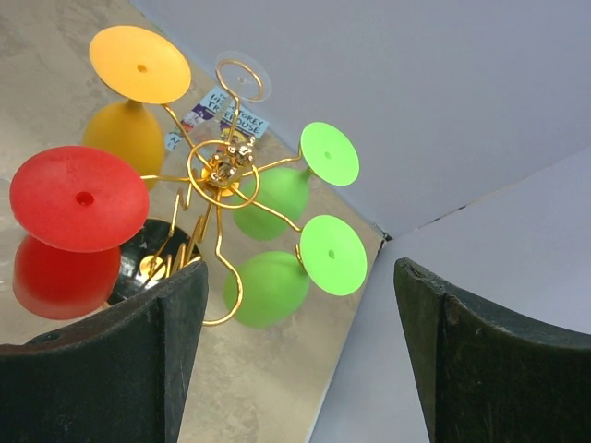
| greater camera distance (point (481,419), point (13,146)) | point (13,146) |
| dist point (215,381) to point (544,168) (mm) | 648 |
| point (90,230) depth estimate (mm) | 218 |
| camera proximity point (544,168) vs point (215,381) | point (215,381) |
| straight-line distance point (90,230) to point (287,373) (mm) | 456 |
| measured depth of point (287,373) (mm) | 592 |
| point (575,53) ↔ point (13,146) distance (mm) | 792 |
